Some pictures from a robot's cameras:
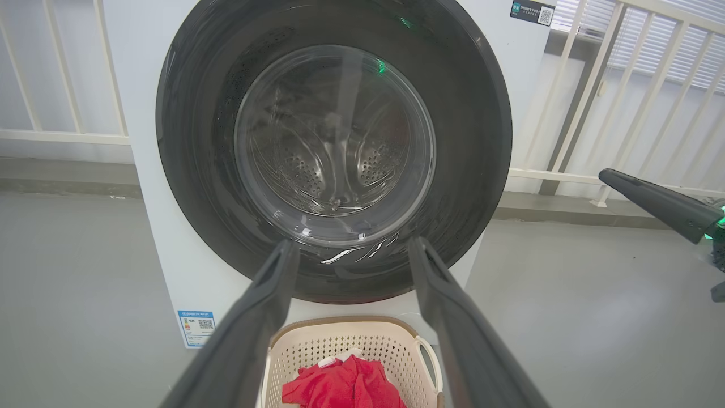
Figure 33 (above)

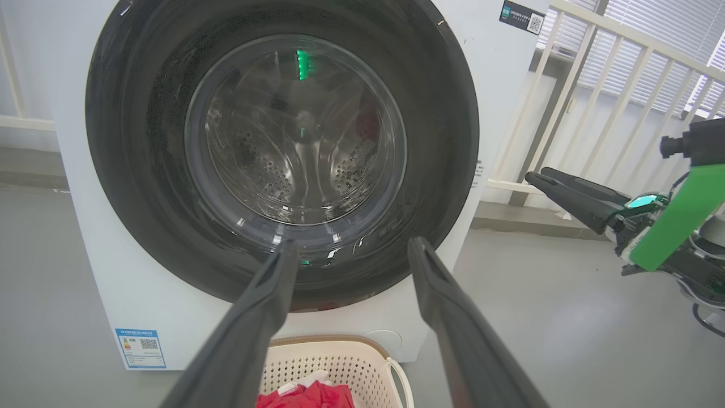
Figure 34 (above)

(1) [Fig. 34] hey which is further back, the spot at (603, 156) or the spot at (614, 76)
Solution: spot at (603, 156)
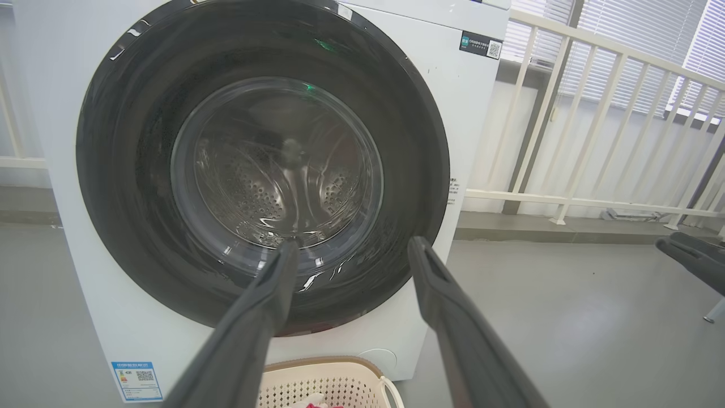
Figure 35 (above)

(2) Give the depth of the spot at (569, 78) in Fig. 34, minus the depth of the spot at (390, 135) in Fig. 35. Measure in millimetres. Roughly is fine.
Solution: 1054
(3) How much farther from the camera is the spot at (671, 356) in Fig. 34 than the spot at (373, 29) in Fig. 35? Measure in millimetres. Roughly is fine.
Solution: 536
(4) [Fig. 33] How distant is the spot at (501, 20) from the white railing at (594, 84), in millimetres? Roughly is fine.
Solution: 1569
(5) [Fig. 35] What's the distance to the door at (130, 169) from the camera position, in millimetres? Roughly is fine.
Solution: 333
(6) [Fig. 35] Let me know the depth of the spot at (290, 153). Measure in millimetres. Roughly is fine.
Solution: 412
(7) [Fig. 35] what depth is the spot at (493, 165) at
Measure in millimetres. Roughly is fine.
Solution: 1531
